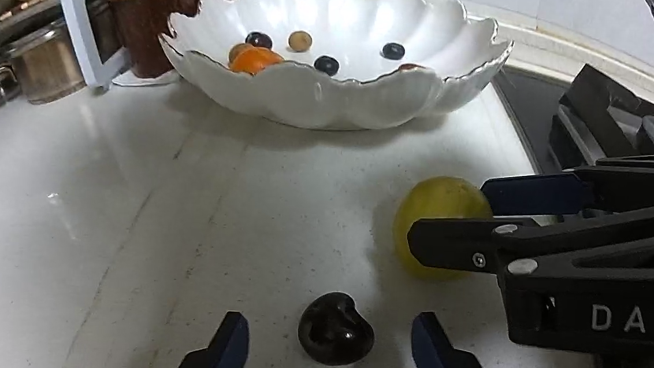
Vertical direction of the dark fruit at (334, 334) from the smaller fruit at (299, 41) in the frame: down
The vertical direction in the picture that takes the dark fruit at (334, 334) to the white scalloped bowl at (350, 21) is up.
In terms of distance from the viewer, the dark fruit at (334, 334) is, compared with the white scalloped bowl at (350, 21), closer.
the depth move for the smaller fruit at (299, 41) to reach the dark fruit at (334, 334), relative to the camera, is closer
